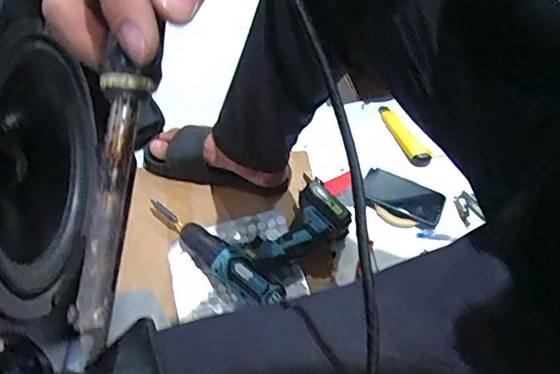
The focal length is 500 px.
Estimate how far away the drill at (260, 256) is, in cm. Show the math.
Edge pixels: (179, 241), (351, 217)
True size across the view ≈ 28.3 cm
Size in pixels = sqrt((351 - 179)^2 + (241 - 217)^2) = 174 px
Depth = focal length * true size / size in pixels = 500 * 28.3 / 174 = 81.3 cm
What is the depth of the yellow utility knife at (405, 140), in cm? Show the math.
Edge pixels: (378, 109), (428, 164)
True size across the view ≈ 14.4 cm
Size in pixels = sqrt((428 - 378)^2 + (164 - 109)^2) = 74 px
Depth = focal length * true size / size in pixels = 500 * 14.4 / 74 = 97.3 cm
